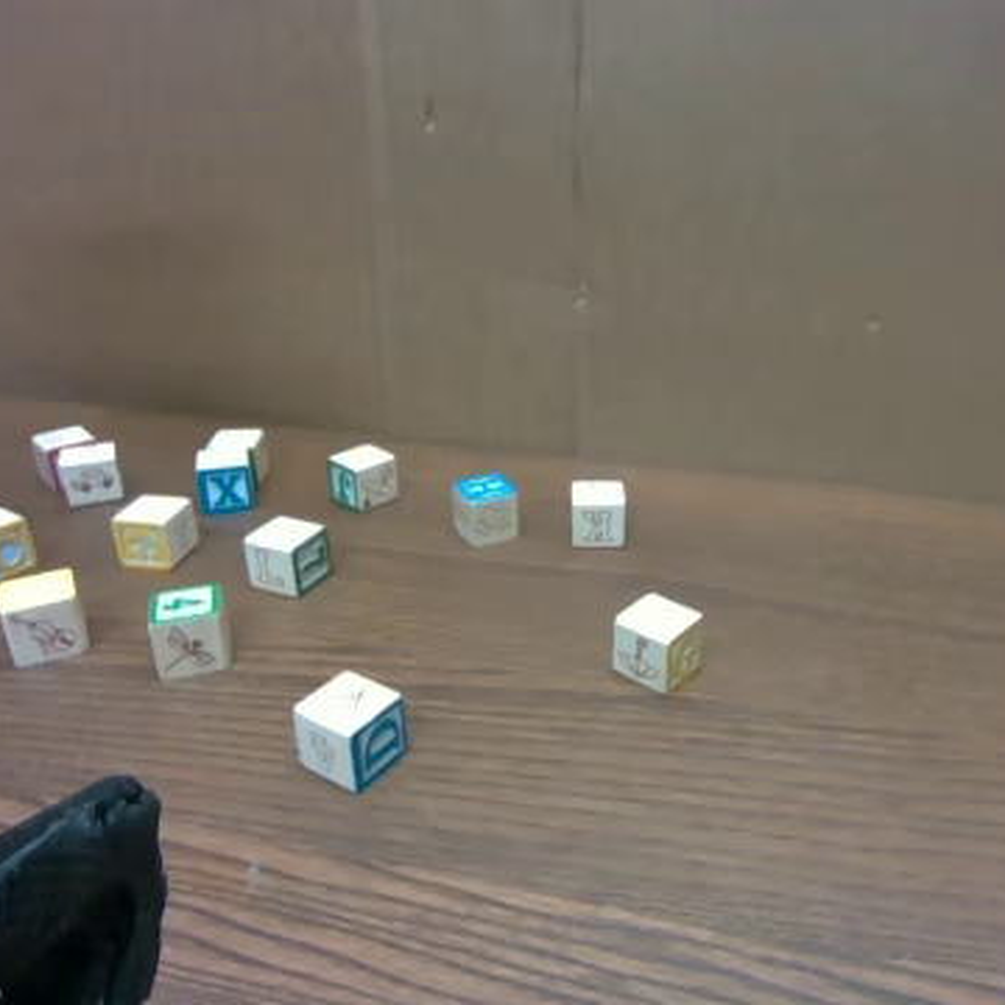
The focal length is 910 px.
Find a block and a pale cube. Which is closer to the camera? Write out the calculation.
Block: pixel (350, 724), depth ≈ 34.1 cm
Pale cube: pixel (188, 623), depth ≈ 40.1 cm
Depths: 34.1 < 40.1
Closer: block
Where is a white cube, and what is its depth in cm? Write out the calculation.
Pixel: (654, 626)
Edge pixels: (616, 625), (698, 660)
Span in pixels = √((698 − 616)² + (660 − 625)²) = 89 px
Real span ≈ 4.1 cm
Depth = focal length × real span ÷ span in pixels = 910 × 4.1 ÷ 89 = 41.9 cm
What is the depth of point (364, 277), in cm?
63.8
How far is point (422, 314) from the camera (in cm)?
63.9
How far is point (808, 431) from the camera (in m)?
0.62
